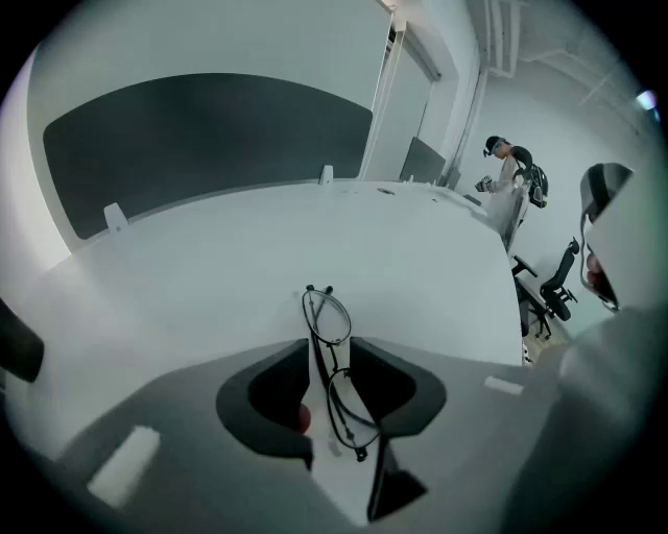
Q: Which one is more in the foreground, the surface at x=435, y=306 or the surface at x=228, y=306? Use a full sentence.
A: Between the surface at x=435, y=306 and the surface at x=228, y=306, the one more in the foreground is the surface at x=228, y=306.
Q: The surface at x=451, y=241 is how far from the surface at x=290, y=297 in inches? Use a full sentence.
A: The straight-line distance between the surface at x=290, y=297 and the surface at x=451, y=241 is 15.2 inches.
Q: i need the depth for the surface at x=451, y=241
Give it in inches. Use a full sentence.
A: The image puts the surface at x=451, y=241 at a depth of 13.0 inches.
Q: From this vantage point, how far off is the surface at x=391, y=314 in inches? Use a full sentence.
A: From the look of it, the surface at x=391, y=314 is 6.3 inches from the camera.
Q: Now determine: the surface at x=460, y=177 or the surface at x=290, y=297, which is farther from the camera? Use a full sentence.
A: Checking the surface at x=460, y=177 against the surface at x=290, y=297, the farther from the camera turns out to be the surface at x=460, y=177.
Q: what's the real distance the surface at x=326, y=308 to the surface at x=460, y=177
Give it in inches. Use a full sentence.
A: A string stretched from the surface at x=326, y=308 to the surface at x=460, y=177 would measure 71.2 inches.
